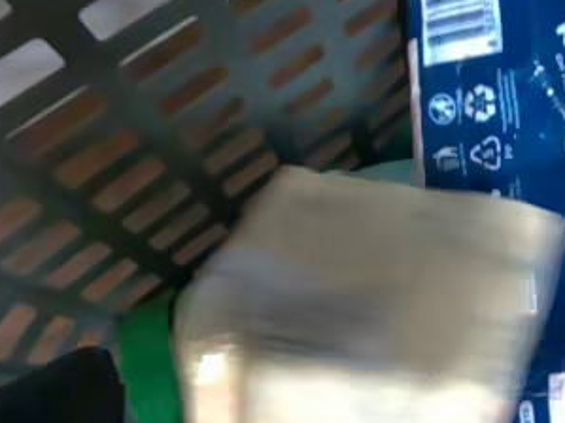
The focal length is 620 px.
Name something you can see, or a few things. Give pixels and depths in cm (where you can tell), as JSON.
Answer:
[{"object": "tissue pack", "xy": [496, 53], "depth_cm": 18.5}, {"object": "blurred beige packet", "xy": [375, 325], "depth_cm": 16.9}, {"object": "basket wall", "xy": [91, 16]}]

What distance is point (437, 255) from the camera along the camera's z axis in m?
0.173

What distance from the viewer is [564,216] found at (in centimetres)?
16.9

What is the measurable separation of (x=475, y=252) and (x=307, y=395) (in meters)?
0.060

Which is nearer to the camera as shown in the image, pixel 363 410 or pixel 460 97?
pixel 363 410

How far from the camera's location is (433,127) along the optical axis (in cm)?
19.8

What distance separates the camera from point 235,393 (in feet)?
0.568

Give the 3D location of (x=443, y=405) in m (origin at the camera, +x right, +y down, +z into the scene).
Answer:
(0.042, 0.050, 0.158)

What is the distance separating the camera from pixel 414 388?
159mm

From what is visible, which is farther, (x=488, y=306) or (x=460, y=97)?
(x=460, y=97)

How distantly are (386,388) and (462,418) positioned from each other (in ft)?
0.069

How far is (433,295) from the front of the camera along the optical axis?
169 millimetres

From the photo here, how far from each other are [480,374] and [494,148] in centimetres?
7.0

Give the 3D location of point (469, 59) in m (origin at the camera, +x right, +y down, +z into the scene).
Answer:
(0.060, -0.049, 0.190)

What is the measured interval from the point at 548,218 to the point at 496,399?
5.2 cm

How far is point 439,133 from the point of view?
196 millimetres

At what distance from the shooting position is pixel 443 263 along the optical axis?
0.171m
